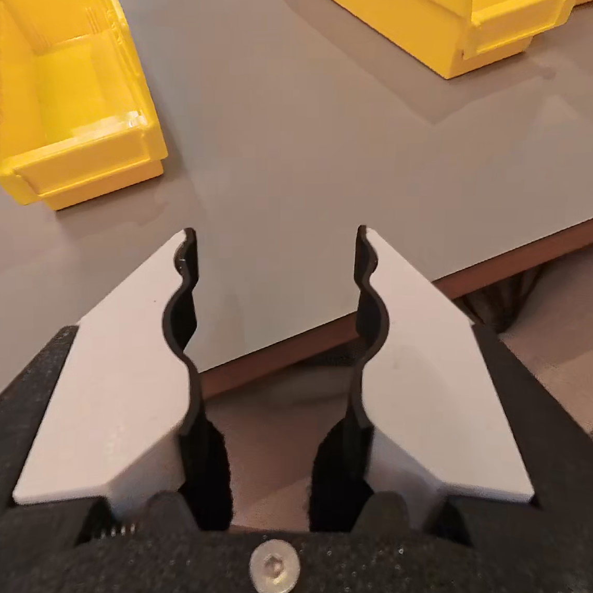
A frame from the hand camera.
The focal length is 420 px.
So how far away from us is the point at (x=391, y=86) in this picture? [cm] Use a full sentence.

The camera is separated from the point at (x=391, y=86) by 33.4 centimetres.

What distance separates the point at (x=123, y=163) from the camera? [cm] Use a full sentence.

The estimated depth of the point at (x=123, y=163) from the camera is 26.0 centimetres.

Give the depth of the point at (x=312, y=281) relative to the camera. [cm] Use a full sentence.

The point at (x=312, y=281) is at a depth of 23.6 centimetres.

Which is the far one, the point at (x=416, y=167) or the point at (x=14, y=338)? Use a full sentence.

As for the point at (x=416, y=167) and the point at (x=14, y=338), the farther away is the point at (x=416, y=167).

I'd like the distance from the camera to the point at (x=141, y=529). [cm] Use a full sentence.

The point at (x=141, y=529) appears at a camera distance of 6.6 centimetres.

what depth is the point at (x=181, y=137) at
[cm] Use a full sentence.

Measured from the camera, the point at (x=181, y=137) is 31.9 centimetres away.

